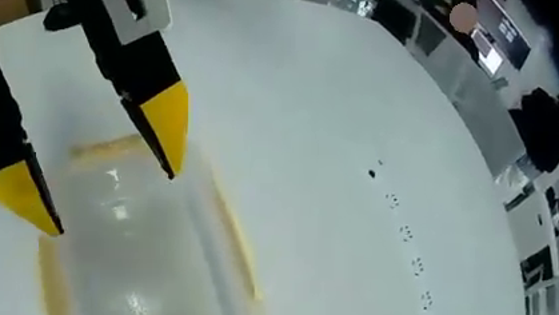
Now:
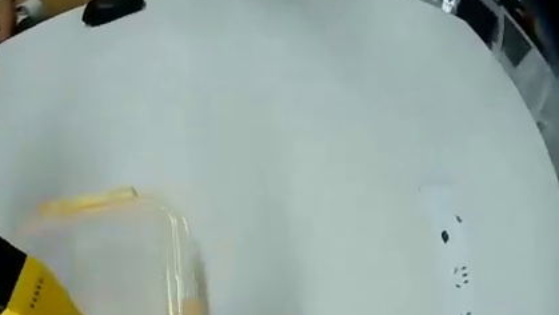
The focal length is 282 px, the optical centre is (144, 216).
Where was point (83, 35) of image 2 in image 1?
[44, 37]
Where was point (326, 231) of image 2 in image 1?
[279, 172]
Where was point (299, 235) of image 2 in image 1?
[260, 176]
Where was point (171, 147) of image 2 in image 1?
hidden
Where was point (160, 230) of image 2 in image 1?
[151, 183]
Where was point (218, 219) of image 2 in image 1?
[196, 170]
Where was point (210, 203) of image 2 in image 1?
[187, 160]
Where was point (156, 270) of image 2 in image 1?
[155, 214]
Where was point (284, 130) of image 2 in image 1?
[233, 106]
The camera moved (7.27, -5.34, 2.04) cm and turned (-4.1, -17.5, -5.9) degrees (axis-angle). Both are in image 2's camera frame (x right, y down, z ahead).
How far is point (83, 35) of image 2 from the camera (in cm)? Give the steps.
Same point in image 1: (44, 37)
Lens distortion: too large to triangulate
Estimated depth ≈ 36.1 cm
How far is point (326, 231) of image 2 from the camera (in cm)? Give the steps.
Same point in image 1: (279, 172)
Lens distortion: too large to triangulate
Estimated depth ≈ 17.9 cm
